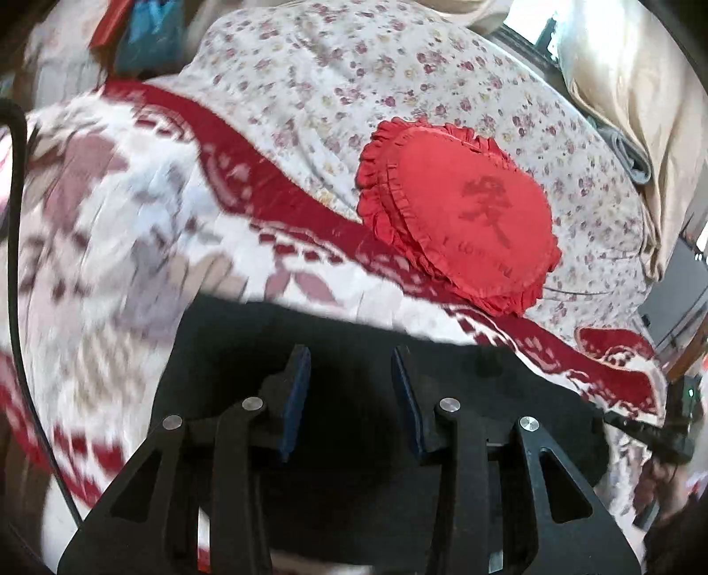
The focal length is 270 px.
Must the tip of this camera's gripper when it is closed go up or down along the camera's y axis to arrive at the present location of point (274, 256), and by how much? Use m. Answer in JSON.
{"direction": "up", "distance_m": 0.070}

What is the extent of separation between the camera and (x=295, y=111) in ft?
1.437

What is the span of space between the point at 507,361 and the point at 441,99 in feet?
1.708

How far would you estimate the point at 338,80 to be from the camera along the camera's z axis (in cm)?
46.0

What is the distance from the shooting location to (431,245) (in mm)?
377

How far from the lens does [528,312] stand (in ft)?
1.788

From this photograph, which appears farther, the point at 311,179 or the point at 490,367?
the point at 311,179

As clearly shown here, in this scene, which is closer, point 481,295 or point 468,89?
point 481,295

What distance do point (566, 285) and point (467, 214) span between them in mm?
430

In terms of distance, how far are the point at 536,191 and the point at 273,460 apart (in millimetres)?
584

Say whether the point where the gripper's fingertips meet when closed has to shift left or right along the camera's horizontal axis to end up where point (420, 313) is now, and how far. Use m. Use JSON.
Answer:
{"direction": "right", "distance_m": 0.077}

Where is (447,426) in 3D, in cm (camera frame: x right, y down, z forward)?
(2.8, 4.0, 6.8)

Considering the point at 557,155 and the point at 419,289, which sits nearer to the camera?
the point at 419,289

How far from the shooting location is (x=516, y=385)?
24.6 cm

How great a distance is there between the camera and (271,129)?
1.476ft

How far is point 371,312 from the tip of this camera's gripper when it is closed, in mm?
129

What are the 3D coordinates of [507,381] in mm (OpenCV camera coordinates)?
(169, 99, 246)

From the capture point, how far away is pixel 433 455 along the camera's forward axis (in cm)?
6.3

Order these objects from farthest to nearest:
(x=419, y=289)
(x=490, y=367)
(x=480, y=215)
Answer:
(x=480, y=215)
(x=419, y=289)
(x=490, y=367)

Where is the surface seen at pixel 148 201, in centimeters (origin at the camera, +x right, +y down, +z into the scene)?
(-20.2, -8.8, 20.7)

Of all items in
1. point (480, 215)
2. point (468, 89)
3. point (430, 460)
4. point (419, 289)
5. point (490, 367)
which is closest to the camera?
point (430, 460)

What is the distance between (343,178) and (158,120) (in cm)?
32.6

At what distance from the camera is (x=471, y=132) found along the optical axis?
44.7 centimetres

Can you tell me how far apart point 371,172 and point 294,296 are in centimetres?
29.3

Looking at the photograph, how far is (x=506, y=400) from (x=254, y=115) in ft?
2.011

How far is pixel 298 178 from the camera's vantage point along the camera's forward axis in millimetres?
434

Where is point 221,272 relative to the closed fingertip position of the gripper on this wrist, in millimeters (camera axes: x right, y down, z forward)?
(-121, -51, 106)
